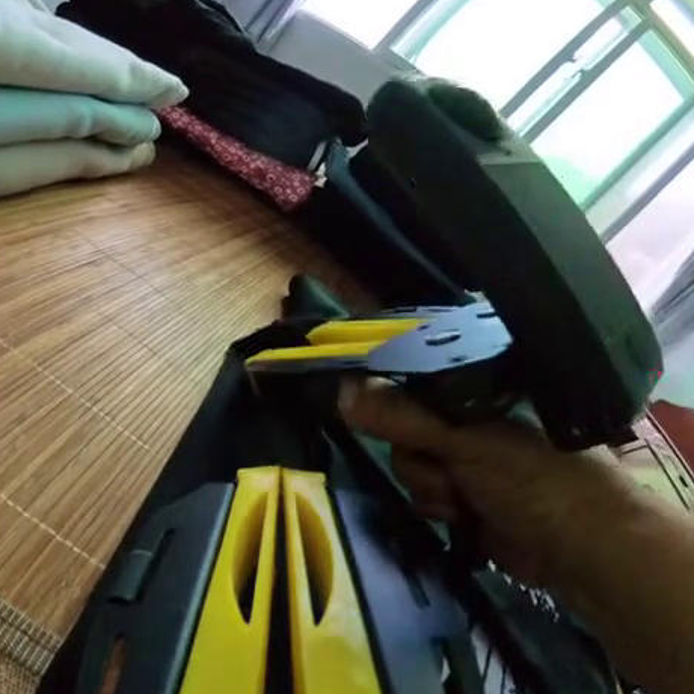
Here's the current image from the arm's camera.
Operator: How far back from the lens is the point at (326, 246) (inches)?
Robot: Around 30.7 inches.
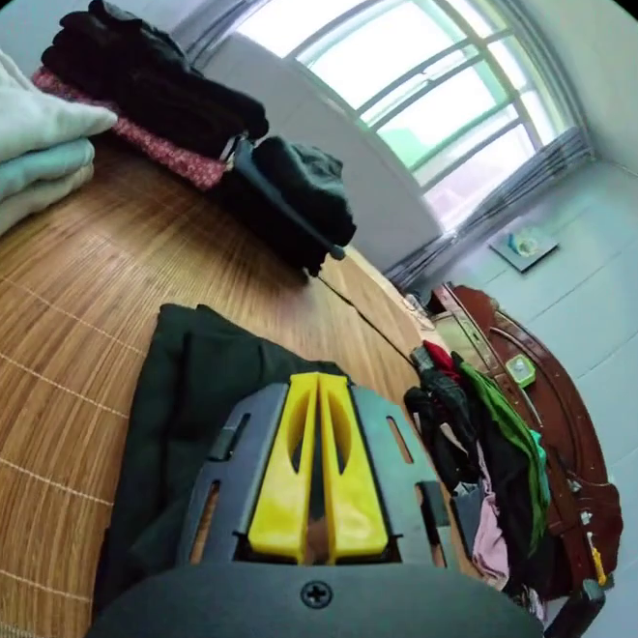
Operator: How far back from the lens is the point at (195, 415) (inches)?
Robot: Around 8.1 inches.
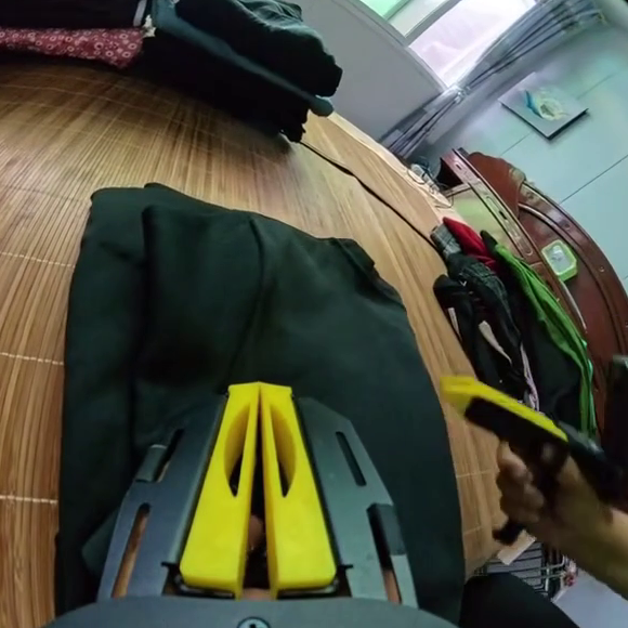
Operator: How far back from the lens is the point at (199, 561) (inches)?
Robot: Around 1.9 inches.
